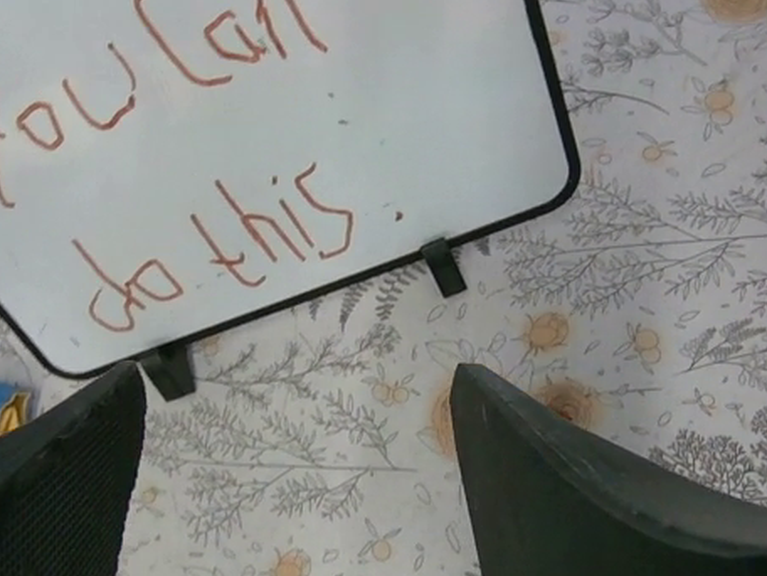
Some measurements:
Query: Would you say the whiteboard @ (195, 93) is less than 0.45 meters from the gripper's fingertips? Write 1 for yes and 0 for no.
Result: 1
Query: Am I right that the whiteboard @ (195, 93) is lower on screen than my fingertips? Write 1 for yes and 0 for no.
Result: 0
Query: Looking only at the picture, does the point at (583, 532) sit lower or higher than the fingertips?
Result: lower
